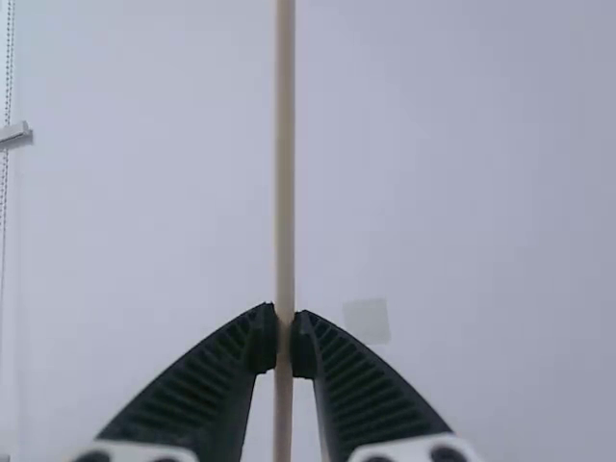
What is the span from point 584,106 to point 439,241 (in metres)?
0.260

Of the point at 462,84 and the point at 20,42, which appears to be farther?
the point at 20,42

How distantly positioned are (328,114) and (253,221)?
19.5 centimetres

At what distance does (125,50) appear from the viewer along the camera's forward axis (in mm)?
729

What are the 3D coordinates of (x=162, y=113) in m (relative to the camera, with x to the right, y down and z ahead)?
(-0.249, -0.189, 0.693)

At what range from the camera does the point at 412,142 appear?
61.2 cm

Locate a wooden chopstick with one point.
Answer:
[284,144]

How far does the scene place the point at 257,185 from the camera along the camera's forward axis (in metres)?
0.644

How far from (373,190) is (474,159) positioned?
0.464 ft

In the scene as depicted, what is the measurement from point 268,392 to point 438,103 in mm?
460

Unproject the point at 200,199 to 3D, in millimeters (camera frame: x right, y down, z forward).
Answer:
(-179, -48, 657)

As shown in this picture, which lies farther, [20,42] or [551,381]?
[20,42]

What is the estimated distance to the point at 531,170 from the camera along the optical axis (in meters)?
0.574

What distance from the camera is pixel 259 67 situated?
674mm

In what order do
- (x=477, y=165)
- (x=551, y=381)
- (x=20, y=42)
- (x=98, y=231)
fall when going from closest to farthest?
(x=551, y=381) < (x=477, y=165) < (x=98, y=231) < (x=20, y=42)

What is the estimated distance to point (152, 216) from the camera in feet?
2.185

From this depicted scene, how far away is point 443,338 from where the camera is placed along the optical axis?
55.5cm

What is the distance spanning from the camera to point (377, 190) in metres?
0.610
